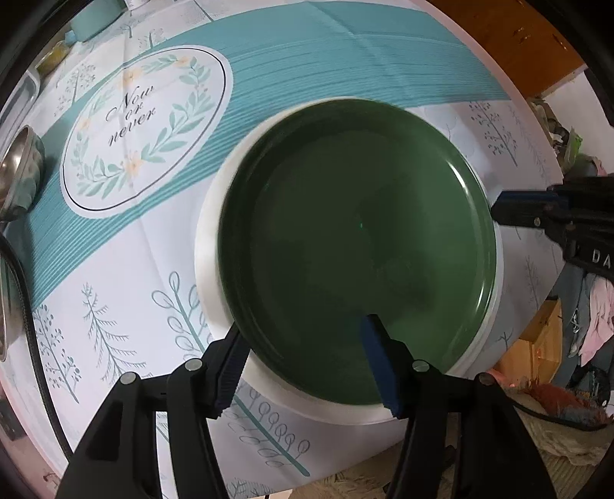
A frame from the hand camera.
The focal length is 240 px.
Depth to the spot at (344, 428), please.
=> 5.6 in.
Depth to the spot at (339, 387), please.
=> 4.6 in.
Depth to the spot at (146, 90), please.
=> 5.5 in.
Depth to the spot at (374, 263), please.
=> 5.2 in.
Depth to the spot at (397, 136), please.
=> 4.8 in.
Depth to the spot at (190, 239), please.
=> 5.5 in.
